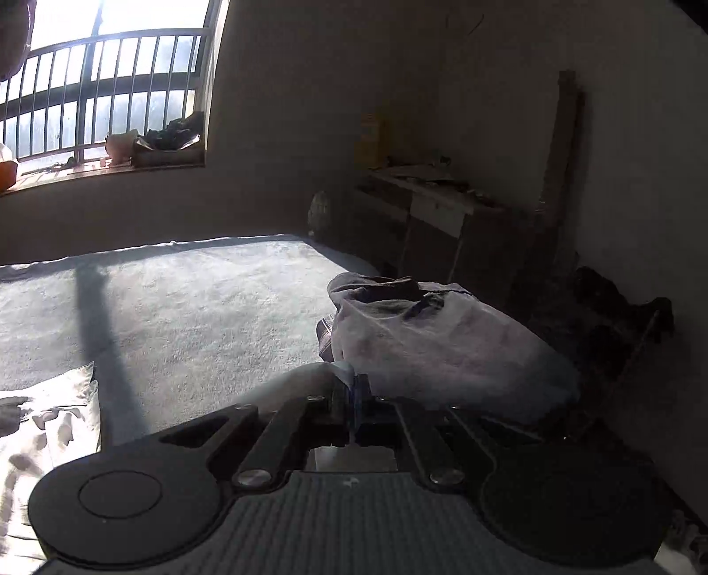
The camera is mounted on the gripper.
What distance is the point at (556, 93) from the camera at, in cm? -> 91.5 cm
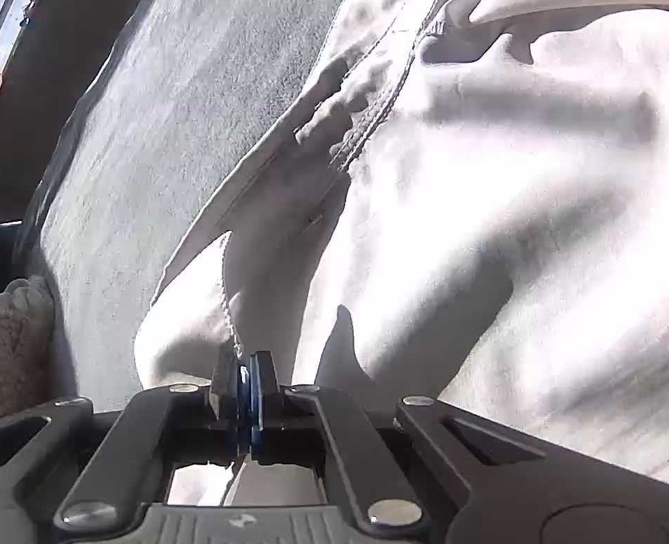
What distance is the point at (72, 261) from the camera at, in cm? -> 50.1 cm
